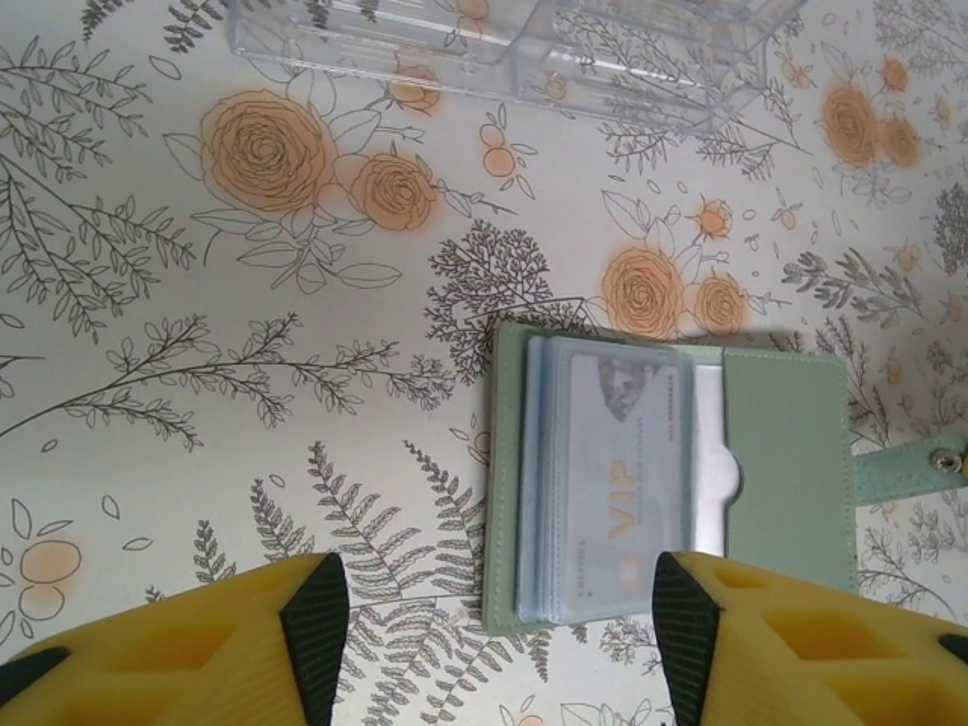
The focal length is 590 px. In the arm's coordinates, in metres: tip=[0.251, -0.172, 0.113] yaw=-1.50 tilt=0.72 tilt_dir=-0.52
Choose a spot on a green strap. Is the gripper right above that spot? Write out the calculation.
Green strap: pixel (899, 472)
Where the gripper would land: (357, 513)
Error right in the picture: about 0.234 m
Error up in the picture: about 0.004 m
Picture right, in the arm's axes = (cos(yaw), sin(yaw)) = (cos(-1.50), sin(-1.50)) = (0.071, -0.997)
Picture up, in the arm's axes = (-sin(yaw), cos(yaw)) = (0.997, 0.071)
Move = error right * picture right + error up * picture up = 0.234 * (0.071, -0.997) + 0.004 * (0.997, 0.071) = (0.021, -0.233) m
Target = tip + move = (0.251, -0.172) + (0.021, -0.233) = (0.272, -0.405) m
Distance to move = sqrt(0.021^2 + (-0.233)^2) = 0.234 m
Lined up (within 0.02 m)? 0.234 >= 0.02, so no
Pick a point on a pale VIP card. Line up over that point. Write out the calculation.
Pale VIP card: pixel (623, 480)
Where the gripper would land: (357, 513)
Error right in the picture: about 0.094 m
Error up in the picture: about 0.006 m
Picture right, in the arm's axes = (cos(yaw), sin(yaw)) = (cos(-1.50), sin(-1.50)) = (0.071, -0.997)
Picture up, in the arm's axes = (-sin(yaw), cos(yaw)) = (0.997, 0.071)
Move = error right * picture right + error up * picture up = 0.094 * (0.071, -0.997) + 0.006 * (0.997, 0.071) = (0.013, -0.093) m
Target = tip + move = (0.251, -0.172) + (0.013, -0.093) = (0.264, -0.265) m
Distance to move = sqrt(0.013^2 + (-0.093)^2) = 0.094 m
Lined up before the move (within 0.02 m)? 0.094 >= 0.02, so no
